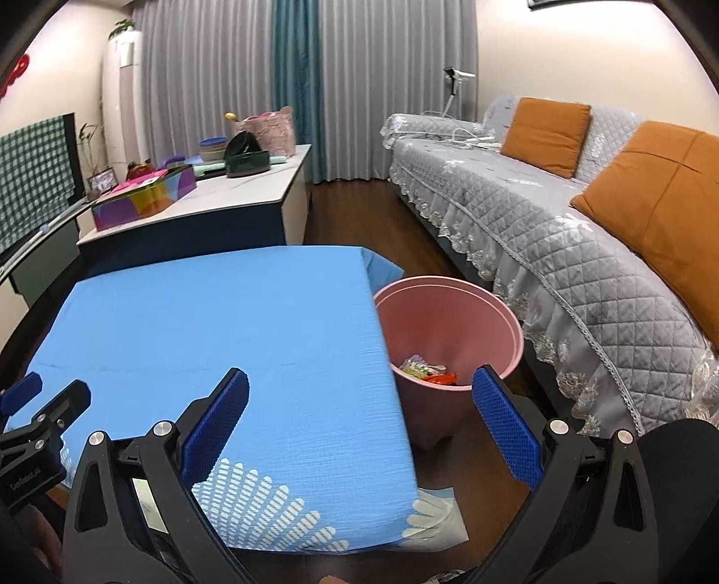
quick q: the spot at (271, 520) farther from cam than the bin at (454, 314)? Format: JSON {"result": false}
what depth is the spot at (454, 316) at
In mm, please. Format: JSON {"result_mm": 515}
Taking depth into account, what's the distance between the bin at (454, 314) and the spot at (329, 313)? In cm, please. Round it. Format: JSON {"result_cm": 27}
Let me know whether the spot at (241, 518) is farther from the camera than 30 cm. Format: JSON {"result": false}
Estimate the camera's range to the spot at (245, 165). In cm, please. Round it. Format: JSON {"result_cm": 69}
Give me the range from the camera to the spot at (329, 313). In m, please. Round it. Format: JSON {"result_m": 0.37}
